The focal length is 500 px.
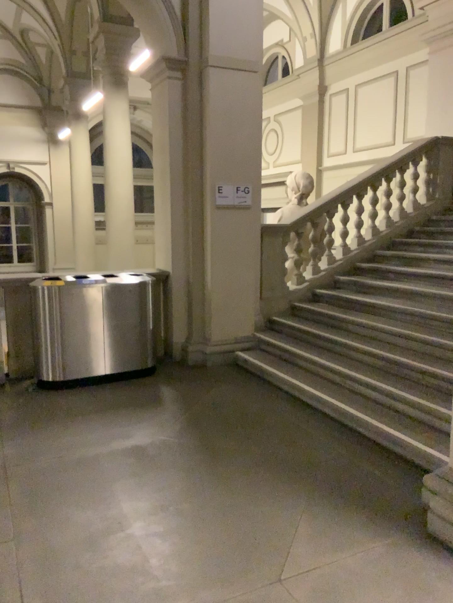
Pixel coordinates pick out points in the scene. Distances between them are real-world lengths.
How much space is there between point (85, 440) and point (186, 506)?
3.74 feet

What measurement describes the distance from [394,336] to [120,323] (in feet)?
8.47

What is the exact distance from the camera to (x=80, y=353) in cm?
475

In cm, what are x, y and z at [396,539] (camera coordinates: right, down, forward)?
(83, 119, 245)

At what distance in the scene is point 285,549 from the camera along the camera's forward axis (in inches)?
94.0

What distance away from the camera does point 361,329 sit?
196 inches

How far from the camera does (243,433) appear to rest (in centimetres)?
370

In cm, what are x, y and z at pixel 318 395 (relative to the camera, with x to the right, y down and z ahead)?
(76, 82, 411)

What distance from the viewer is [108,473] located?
10.2 ft

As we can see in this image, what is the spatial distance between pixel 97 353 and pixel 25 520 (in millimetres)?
2302

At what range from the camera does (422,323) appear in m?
4.71

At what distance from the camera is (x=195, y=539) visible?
2457 mm

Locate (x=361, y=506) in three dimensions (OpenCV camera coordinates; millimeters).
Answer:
(734, 1149, 2736)

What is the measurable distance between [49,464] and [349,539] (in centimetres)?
189

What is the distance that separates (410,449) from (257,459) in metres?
0.96

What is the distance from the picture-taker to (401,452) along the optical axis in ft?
10.5

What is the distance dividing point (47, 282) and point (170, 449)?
206 cm

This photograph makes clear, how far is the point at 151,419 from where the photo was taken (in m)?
3.96
